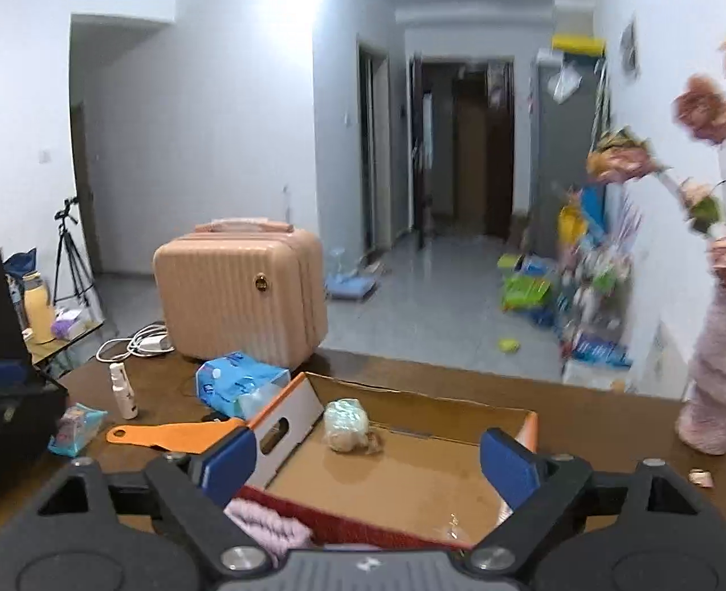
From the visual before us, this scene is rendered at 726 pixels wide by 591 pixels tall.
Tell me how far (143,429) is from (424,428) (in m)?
0.435

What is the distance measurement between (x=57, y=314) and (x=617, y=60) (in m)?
3.328

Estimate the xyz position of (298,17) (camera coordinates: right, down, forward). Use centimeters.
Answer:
(-45.7, -196.8, 249.7)

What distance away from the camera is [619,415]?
0.569 meters

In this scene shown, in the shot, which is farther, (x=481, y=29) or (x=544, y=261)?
(x=481, y=29)

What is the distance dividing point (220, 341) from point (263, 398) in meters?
0.178

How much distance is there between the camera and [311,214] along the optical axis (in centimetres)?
299.1

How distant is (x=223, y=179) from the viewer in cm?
312.9

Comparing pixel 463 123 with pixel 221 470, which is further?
pixel 463 123

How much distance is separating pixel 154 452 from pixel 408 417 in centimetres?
37.4

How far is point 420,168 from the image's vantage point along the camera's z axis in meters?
4.567

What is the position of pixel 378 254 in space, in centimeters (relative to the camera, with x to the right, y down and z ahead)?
(15.1, -39.6, 410.8)

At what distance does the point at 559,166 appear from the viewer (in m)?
2.648

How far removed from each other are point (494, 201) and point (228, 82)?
3.050 meters

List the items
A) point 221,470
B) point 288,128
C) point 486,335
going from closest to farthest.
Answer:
point 221,470
point 486,335
point 288,128

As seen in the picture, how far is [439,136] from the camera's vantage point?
4.499m

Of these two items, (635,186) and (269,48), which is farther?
(269,48)

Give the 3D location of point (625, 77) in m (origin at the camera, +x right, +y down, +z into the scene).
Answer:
(1.434, -1.255, 1.797)

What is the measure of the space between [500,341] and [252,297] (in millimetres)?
2044

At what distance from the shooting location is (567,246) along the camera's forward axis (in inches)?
96.59

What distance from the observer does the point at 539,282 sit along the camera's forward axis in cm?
269.0

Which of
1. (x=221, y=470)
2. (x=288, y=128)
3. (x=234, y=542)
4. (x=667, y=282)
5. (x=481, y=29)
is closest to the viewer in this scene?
(x=234, y=542)

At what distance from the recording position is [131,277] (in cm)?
382.4
